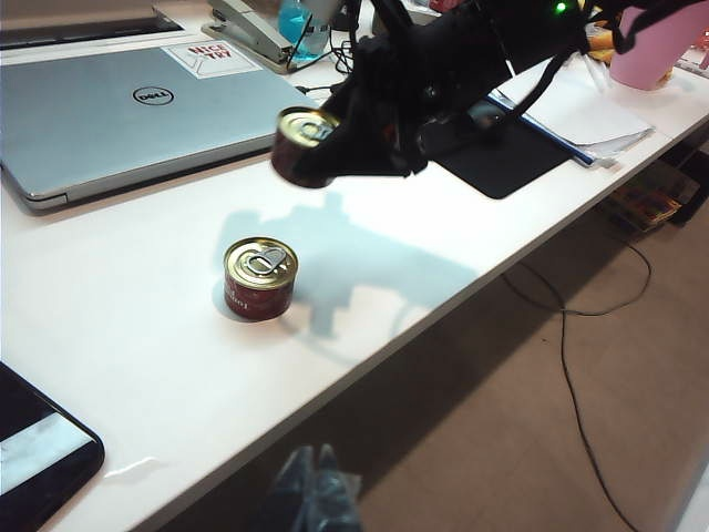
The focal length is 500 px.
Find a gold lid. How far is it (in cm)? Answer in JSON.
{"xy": [260, 277], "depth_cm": 36.1}
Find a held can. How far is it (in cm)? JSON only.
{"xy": [299, 137], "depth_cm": 34.9}
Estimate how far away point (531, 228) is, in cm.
53.9
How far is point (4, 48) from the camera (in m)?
0.597
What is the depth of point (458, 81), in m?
0.316
